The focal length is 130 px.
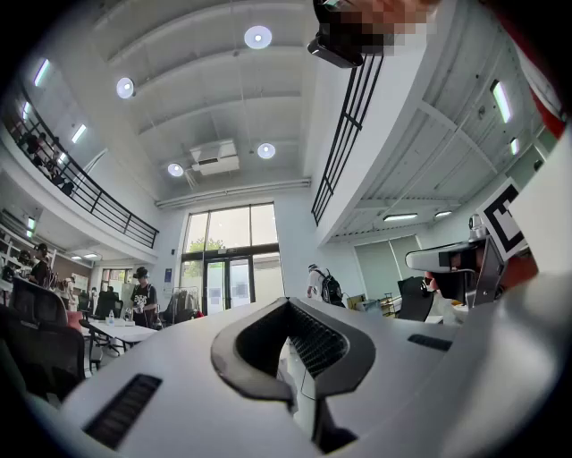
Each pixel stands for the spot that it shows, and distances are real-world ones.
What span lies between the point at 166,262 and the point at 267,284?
3.73 m

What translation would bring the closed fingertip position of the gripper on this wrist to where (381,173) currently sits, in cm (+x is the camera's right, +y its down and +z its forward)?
(162.6, -104.7, 181.3)

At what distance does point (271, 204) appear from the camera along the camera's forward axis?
17.198ft

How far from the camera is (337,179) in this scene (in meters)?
2.68

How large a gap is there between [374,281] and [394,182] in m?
3.37

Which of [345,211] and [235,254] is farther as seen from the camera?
[235,254]

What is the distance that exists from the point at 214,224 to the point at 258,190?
2.15m

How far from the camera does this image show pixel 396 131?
39.78 inches

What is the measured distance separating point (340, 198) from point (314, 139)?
226.1cm

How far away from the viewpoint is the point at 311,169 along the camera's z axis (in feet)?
14.67

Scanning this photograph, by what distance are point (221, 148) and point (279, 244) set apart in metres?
3.55

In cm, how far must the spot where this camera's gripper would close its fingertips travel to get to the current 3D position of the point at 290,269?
410.0

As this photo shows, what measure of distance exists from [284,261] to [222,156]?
156.03 inches

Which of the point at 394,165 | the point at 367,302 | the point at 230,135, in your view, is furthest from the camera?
the point at 230,135

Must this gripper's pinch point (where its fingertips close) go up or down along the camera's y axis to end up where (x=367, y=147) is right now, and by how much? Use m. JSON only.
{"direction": "up", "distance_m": 1.160}

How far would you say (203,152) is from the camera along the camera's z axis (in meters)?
3.41

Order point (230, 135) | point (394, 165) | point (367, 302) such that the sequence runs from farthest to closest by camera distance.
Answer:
point (230, 135) > point (367, 302) > point (394, 165)

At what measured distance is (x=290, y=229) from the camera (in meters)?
4.57

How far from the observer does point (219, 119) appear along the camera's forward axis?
340.8cm

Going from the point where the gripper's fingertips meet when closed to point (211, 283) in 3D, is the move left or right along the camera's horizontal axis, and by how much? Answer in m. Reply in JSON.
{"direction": "left", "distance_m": 2.462}

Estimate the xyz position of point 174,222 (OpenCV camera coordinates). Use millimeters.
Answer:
(-4420, -350, 4494)

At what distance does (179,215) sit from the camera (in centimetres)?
463.8

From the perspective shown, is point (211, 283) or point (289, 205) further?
point (289, 205)

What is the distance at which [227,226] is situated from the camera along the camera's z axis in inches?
189.09

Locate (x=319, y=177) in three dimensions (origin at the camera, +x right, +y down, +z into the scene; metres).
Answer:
(1.060, -1.675, 3.988)

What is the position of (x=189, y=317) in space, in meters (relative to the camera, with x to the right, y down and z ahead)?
(-0.713, 0.637, 0.770)
